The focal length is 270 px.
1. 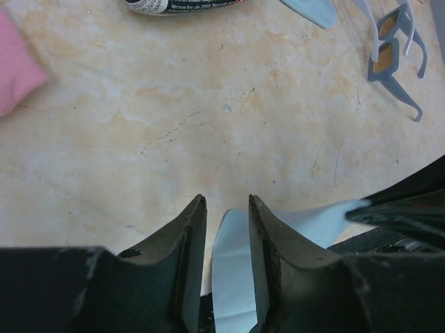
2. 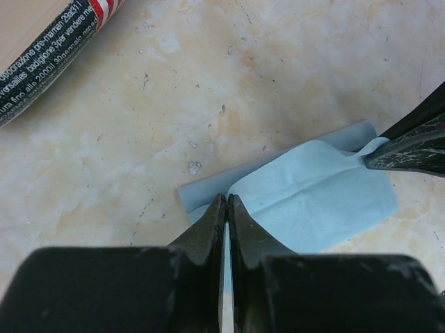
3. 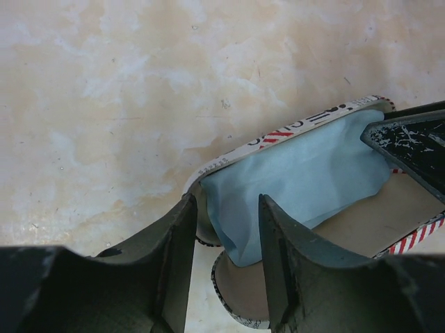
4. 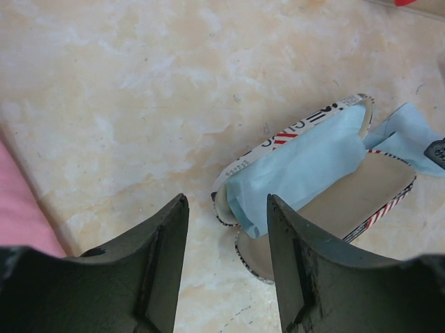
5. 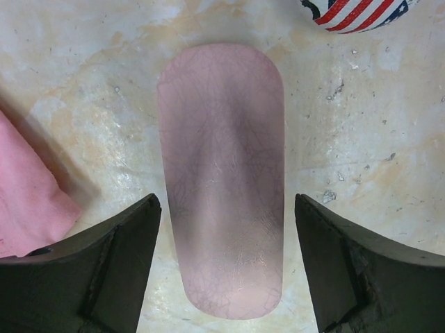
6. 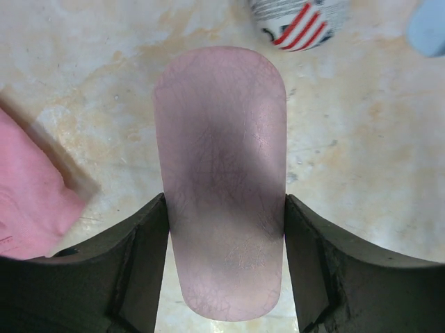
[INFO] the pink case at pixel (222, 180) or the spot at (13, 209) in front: the pink case at pixel (222, 180)
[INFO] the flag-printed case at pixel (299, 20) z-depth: 15.3 cm
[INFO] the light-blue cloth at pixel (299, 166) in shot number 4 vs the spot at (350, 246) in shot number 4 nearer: the spot at (350, 246) in shot number 4
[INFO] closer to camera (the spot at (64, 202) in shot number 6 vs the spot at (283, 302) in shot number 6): the spot at (64, 202) in shot number 6
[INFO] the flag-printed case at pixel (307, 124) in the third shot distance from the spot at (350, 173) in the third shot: 5.0 cm
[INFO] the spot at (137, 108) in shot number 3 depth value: 18.5 cm
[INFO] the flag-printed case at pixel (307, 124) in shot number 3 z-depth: 17.5 cm
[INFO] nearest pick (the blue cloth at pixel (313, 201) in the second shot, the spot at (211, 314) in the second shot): the spot at (211, 314) in the second shot
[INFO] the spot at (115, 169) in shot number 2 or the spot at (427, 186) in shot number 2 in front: the spot at (115, 169) in shot number 2
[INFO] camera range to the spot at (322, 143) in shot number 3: 17.7 cm
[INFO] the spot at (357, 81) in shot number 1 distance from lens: 40.1 cm
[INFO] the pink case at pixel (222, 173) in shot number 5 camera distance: 12.6 cm
